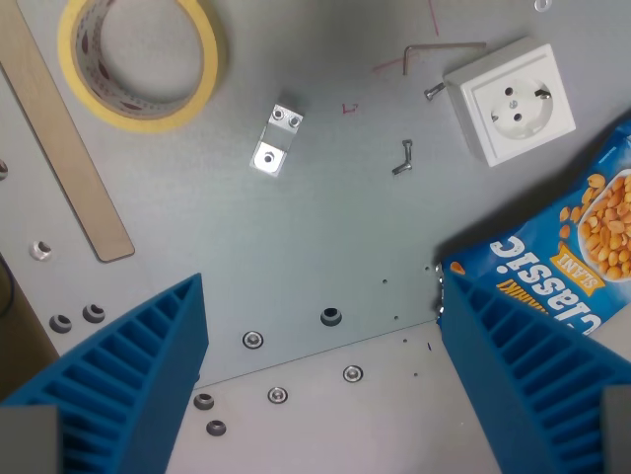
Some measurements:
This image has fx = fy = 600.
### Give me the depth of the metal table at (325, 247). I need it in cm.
48.6

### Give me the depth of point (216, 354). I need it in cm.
52.1

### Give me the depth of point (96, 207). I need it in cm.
46.9

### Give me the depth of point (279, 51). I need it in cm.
42.5

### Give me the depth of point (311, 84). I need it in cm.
43.5

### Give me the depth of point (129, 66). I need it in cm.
42.7

